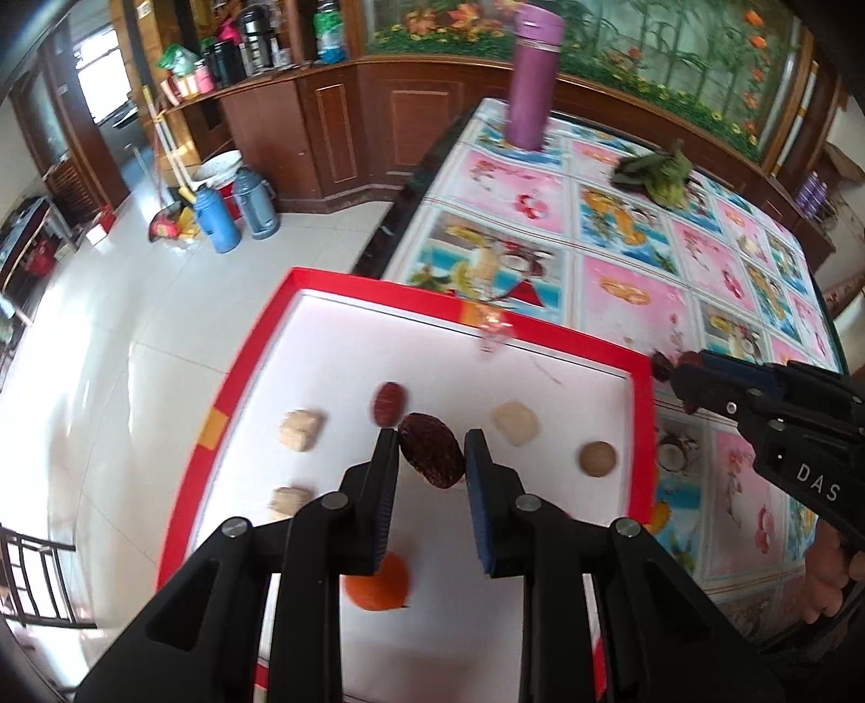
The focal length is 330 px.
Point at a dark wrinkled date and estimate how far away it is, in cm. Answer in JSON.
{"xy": [431, 448], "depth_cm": 11.2}
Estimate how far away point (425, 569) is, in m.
0.152
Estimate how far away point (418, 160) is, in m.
1.273
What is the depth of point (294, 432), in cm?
16.8
